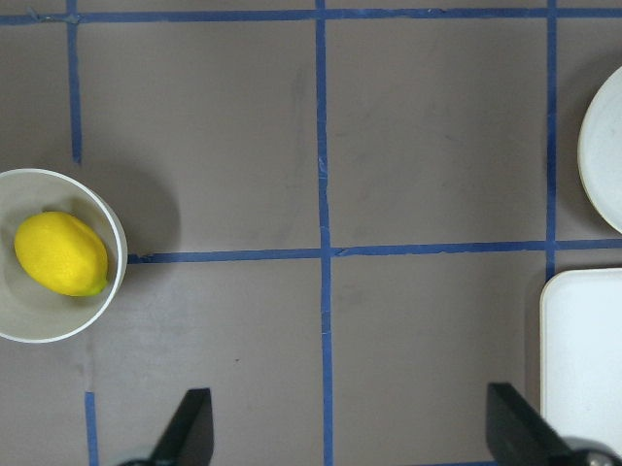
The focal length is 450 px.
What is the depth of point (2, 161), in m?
0.448
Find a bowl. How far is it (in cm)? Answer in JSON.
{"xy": [37, 315], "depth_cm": 42.7}
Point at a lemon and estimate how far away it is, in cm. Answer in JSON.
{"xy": [61, 252], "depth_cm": 40.0}
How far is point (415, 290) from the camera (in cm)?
47.3
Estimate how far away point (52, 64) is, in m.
0.440
